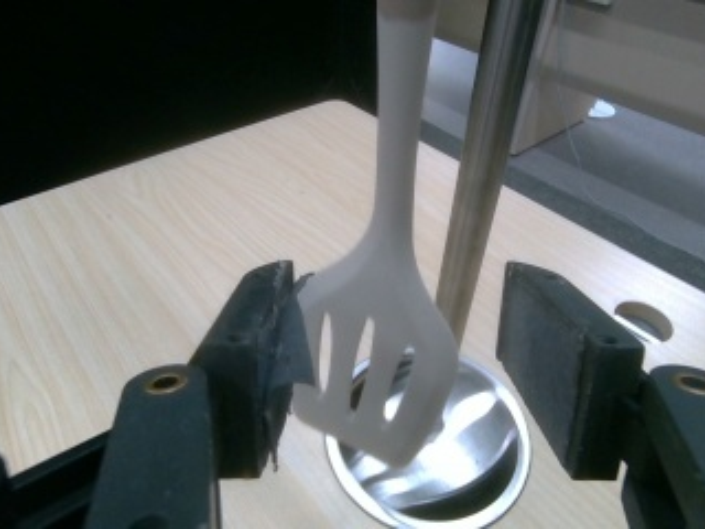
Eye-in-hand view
Query: Checking: how far is the upright pole from my camera right now? (in mm)
If something is missing from the image, reply skip.
Result: ~202 millimetres
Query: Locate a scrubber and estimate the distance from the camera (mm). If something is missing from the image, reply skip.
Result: skip
